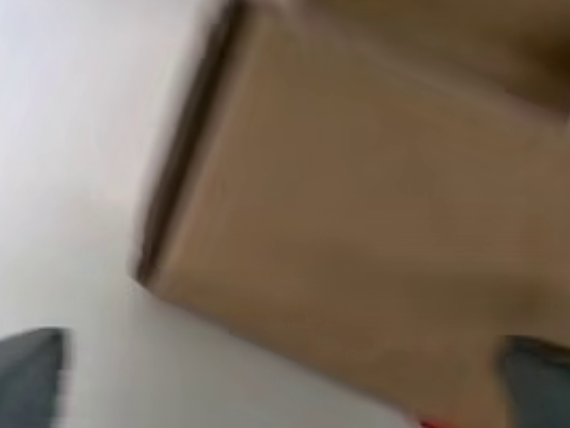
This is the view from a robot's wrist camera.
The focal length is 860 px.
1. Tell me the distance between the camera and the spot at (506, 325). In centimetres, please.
10.2 cm
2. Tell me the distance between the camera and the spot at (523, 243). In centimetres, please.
9.2 cm
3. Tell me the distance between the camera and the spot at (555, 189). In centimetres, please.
8.6 cm
